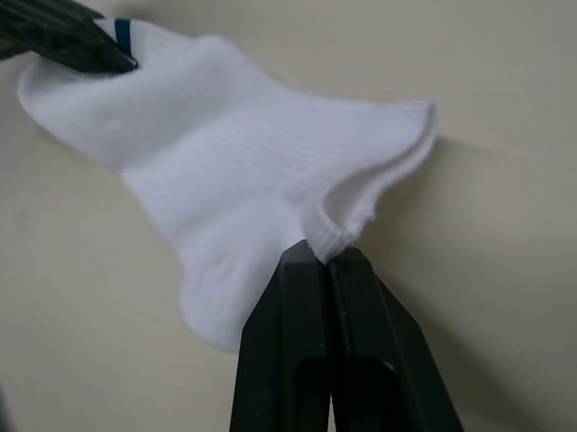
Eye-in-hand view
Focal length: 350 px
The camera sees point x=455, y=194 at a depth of 0.107 meters.
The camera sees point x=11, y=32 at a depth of 0.172 meters.
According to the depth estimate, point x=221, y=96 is 0.151 meters from the camera.
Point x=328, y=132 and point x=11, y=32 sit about 0.170 meters from each other.
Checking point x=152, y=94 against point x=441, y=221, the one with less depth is point x=441, y=221.
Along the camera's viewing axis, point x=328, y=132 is 0.122 meters out.
